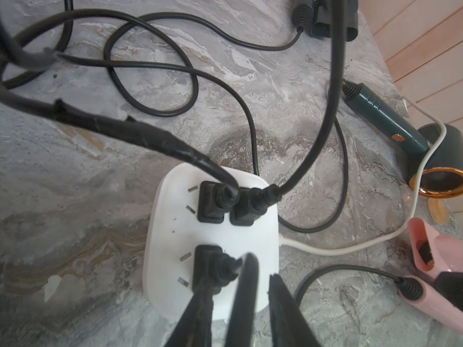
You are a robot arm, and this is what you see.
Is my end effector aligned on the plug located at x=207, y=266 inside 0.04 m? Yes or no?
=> yes
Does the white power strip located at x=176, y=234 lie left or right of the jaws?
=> left
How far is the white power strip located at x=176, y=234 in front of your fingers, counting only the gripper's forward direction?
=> 0.035 m
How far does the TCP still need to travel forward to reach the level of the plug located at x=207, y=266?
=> 0.020 m
